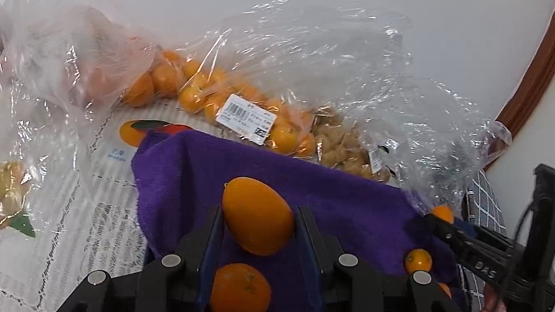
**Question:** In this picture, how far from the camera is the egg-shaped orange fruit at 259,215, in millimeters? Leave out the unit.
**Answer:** 111

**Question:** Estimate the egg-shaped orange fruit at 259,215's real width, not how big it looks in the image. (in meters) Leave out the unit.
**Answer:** 0.030

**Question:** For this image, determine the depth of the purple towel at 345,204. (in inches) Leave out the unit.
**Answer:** 10.1

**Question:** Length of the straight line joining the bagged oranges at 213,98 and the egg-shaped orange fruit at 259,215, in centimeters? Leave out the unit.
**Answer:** 18.9

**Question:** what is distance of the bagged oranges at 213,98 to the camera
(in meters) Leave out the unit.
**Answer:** 0.272

